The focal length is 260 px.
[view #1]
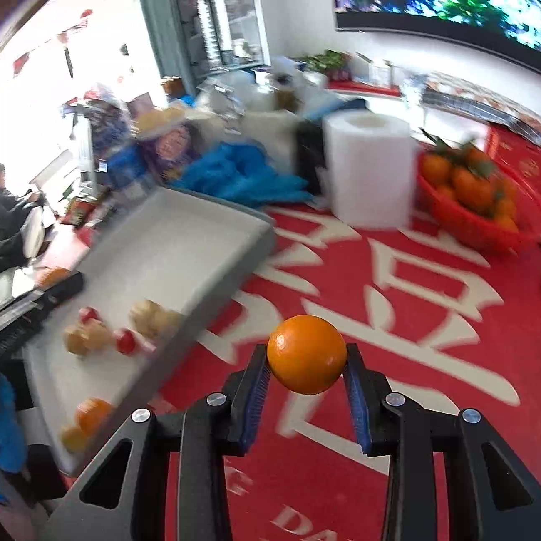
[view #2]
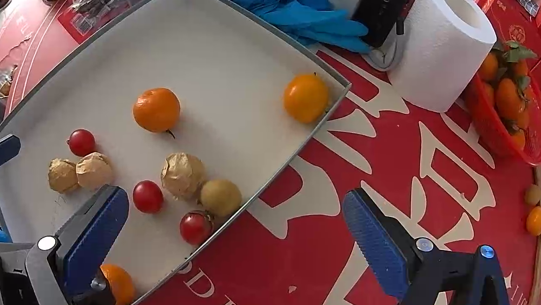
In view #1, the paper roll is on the right.
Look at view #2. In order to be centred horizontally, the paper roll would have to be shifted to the left.
